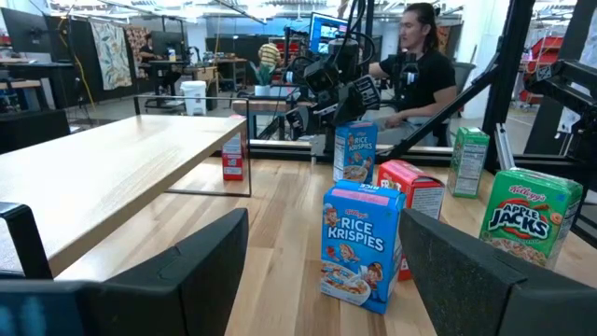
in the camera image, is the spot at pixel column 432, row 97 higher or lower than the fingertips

higher

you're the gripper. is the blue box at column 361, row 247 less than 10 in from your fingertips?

yes

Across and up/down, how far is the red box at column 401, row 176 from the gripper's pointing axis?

right: 4.0 in, down: 2.6 in

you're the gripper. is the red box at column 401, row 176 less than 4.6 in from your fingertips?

no

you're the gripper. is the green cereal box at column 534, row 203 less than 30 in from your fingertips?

yes

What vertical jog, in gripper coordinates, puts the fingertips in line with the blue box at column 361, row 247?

down: 4.6 in

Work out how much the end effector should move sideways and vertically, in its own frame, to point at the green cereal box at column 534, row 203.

right: 9.8 in, down: 3.7 in

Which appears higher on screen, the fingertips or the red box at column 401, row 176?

the red box at column 401, row 176

